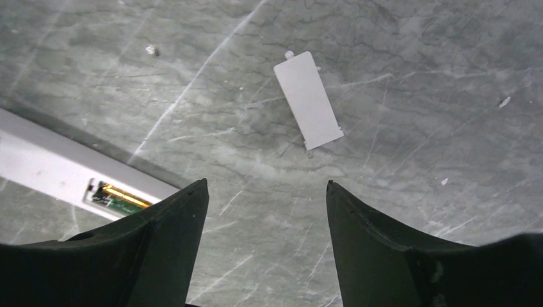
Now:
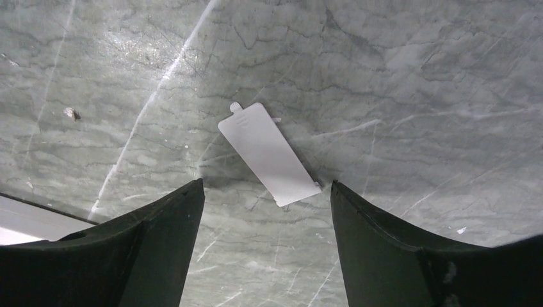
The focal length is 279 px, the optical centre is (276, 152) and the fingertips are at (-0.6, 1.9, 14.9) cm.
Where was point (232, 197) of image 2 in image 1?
[268, 142]
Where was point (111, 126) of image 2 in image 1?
[183, 64]
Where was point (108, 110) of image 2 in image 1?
[185, 50]
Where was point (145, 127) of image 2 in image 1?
[211, 68]
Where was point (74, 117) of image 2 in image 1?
[154, 54]
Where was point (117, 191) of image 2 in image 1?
[166, 132]
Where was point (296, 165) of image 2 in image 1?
[327, 110]
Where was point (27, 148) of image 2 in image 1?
[98, 82]
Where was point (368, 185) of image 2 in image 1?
[378, 133]
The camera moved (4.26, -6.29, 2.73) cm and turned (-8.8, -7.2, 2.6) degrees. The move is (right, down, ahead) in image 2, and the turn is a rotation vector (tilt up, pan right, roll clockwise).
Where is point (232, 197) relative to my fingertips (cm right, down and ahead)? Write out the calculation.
Match in image 1: (268, 142)
Lens distortion: small
Without the rotation = (268, 142) rotated by (8.8, 7.2, -2.6) degrees = (302, 98)
Parallax in y = 98 - 197 = -99 px
Pixels from centre = 98 - 152 = -54 px
Depth = (focal length * move down - pixels from centre * move ahead) / parallax = (279 * (-6.29) - (-54) * 2.73) / (-99) = (-1754.91 - (-147.42)) / (-99) = -1607.49 / (-99) = 16.2 cm
Right of the camera = (x - centre x) * depth / focal length = (232 - 276) * 16.2 / 279 = -2.6 cm
Down from the camera = (y - centre y) * depth / focal length = (197 - 152) * 16.2 / 279 = 2.6 cm
Offset = (right, down, depth) - fingertips = (-2.6, 2.6, 16.2) - (-0.6, 1.9, 14.9) = (-2.0, 0.7, 1.3) cm
Between the fingers? maybe
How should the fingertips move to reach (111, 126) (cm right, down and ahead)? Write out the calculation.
Match in image 1: (183, 64)
Lens distortion: small
Without the rotation = (183, 64) rotated by (8.8, 7.2, -2.6) degrees = (211, 22)
Parallax in y = 22 - 126 = -104 px
Pixels from centre = 22 - 152 = -130 px
Depth = (focal length * move down - pixels from centre * move ahead) / parallax = (279 * (-6.29) - (-130) * 2.73) / (-104) = (-1754.91 - (-354.9)) / (-104) = -1400.01 / (-104) = 13.5 cm
Right of the camera = (x - centre x) * depth / focal length = (111 - 276) * 13.5 / 279 = -8.0 cm
Down from the camera = (y - centre y) * depth / focal length = (126 - 152) * 13.5 / 279 = -1.3 cm
Offset = (right, down, depth) - fingertips = (-8.0, -1.3, 13.5) - (-0.6, 1.9, 14.9) = (-7.4, -3.2, -1.4) cm
Between the fingers? no
